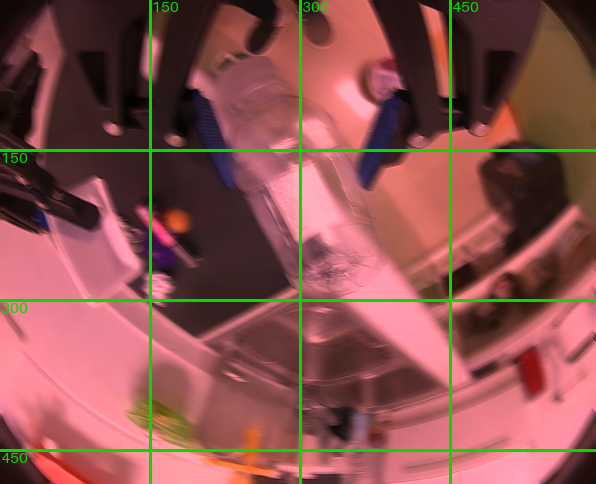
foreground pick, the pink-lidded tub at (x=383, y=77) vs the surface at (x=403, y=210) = the pink-lidded tub at (x=383, y=77)
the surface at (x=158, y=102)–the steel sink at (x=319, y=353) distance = 27.5 inches
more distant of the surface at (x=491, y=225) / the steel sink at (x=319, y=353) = the surface at (x=491, y=225)
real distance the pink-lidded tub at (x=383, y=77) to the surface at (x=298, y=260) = 38.2 inches
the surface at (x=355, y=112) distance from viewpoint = 34.2 inches
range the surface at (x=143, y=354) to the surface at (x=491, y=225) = 61.7 inches
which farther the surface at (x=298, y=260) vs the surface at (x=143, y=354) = the surface at (x=143, y=354)
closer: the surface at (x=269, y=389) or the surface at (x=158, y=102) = the surface at (x=158, y=102)
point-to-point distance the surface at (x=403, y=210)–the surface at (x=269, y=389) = 40.4 inches
